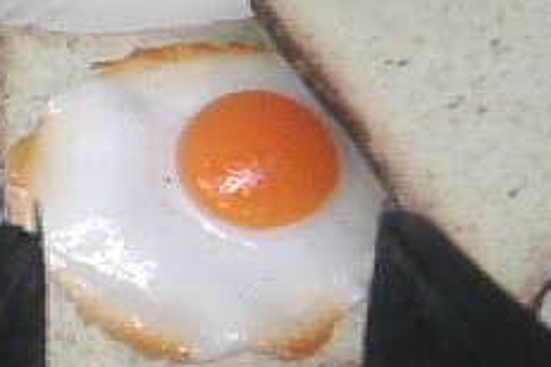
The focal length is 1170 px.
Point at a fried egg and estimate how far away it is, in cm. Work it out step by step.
Position in the image: (208, 206)
Opposite edges: (93, 75), (315, 349)
Size in the image = √((315 − 93)² + (349 − 75)²) = 353 px
Real size ≈ 9.0 cm
Depth = focal length × real size / size in the image = 1170 × 9.0 / 353 = 29.8 cm
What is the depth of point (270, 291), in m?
0.284
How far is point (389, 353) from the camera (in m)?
0.108
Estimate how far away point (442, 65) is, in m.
0.241
